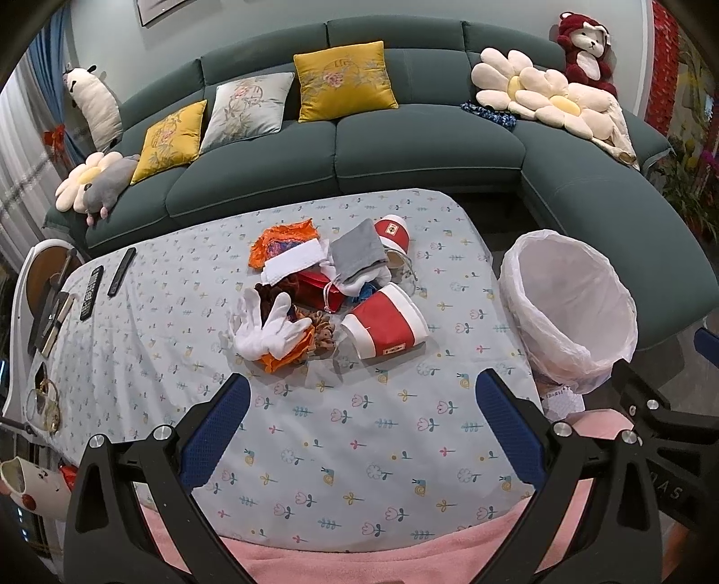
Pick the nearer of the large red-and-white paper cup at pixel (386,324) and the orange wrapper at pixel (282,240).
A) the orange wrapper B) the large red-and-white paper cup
B
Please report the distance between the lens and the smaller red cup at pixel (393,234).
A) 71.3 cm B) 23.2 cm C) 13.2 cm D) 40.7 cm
D
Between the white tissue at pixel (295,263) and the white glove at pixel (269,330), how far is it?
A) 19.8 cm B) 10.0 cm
B
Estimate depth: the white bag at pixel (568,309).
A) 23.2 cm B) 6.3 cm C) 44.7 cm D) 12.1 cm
C
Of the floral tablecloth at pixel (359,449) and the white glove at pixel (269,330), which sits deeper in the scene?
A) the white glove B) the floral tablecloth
A
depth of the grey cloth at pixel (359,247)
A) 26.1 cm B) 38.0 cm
B
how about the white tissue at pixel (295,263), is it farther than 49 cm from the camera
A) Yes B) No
B
